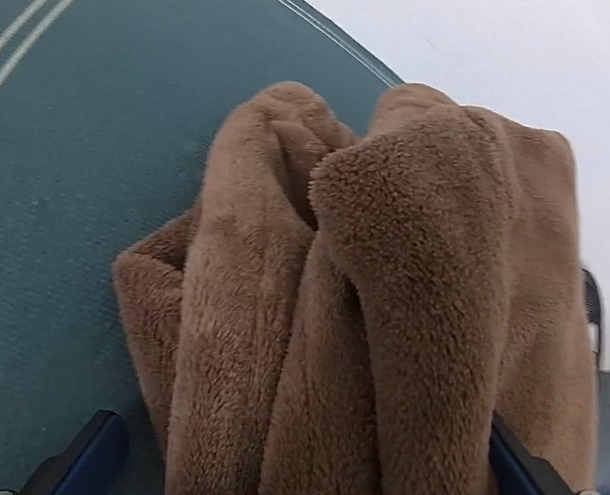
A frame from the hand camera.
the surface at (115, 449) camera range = 90 millimetres.
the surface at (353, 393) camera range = 83 millimetres.
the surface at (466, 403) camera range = 78 millimetres.
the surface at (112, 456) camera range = 87 millimetres.
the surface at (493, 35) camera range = 372 millimetres.
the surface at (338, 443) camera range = 78 millimetres.
